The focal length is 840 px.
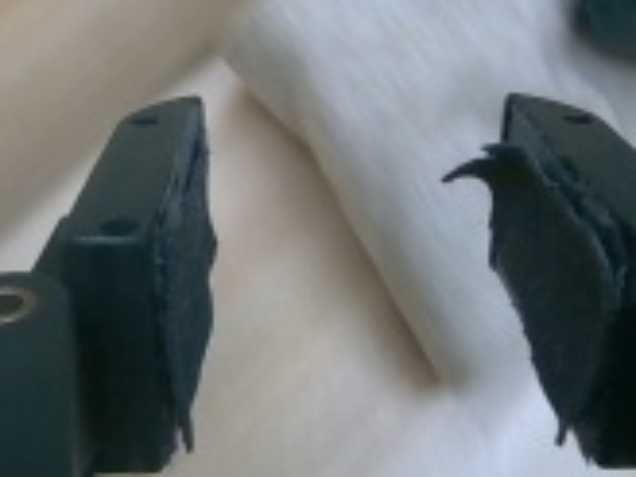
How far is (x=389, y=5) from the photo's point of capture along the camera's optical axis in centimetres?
16.2

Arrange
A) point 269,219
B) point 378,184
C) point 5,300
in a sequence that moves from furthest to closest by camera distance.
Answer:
point 269,219 > point 378,184 > point 5,300

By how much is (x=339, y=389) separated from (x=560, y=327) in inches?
3.26

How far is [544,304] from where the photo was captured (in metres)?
0.099

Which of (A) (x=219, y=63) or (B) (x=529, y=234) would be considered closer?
(B) (x=529, y=234)

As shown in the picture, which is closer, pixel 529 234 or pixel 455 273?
pixel 529 234

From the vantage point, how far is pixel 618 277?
0.081 meters

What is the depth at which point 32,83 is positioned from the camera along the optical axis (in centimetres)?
17.7

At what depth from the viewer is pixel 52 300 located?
0.075 metres

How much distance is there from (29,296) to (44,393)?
0.014 m

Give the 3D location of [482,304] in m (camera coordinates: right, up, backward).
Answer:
(0.031, -0.012, -0.160)

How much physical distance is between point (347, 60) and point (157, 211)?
0.084m

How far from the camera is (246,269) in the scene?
17.5cm

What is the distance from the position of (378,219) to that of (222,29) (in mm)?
62

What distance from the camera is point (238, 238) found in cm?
17.6

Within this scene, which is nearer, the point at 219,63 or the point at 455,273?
the point at 455,273

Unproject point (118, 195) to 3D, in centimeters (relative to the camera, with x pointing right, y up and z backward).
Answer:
(-2.0, 0.4, -8.6)

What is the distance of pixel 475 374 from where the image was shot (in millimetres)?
172

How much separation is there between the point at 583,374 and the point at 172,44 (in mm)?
128

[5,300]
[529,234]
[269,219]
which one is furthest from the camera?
[269,219]

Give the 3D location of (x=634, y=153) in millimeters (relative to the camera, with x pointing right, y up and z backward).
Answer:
(35, 10, -95)

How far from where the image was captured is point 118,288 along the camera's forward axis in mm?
79
